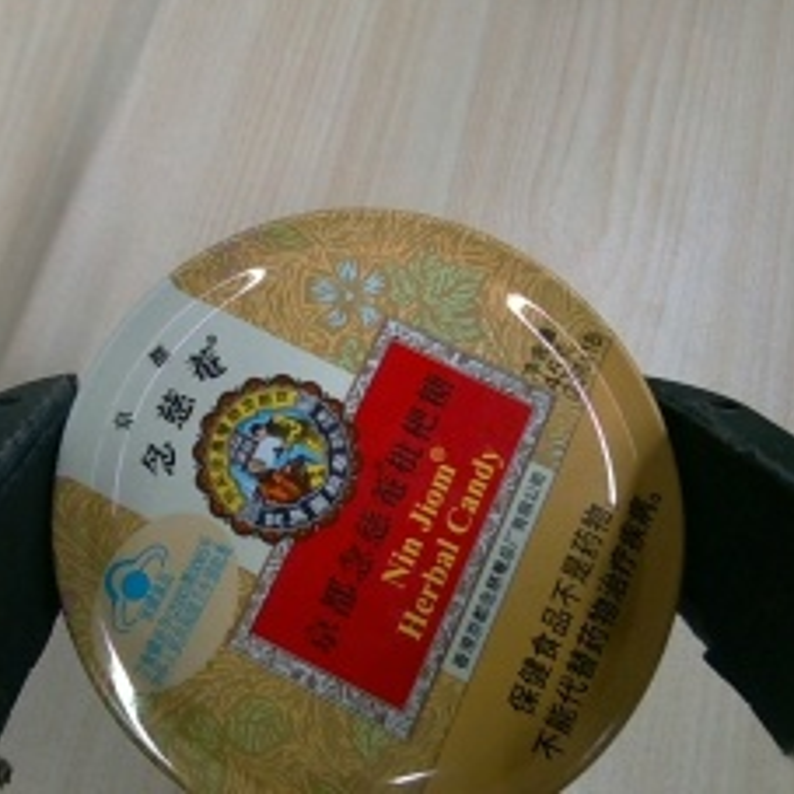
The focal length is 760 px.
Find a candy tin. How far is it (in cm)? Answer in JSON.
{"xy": [372, 508], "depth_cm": 7.9}
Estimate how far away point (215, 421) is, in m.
0.080
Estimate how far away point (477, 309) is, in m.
0.082
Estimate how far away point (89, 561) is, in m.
0.079
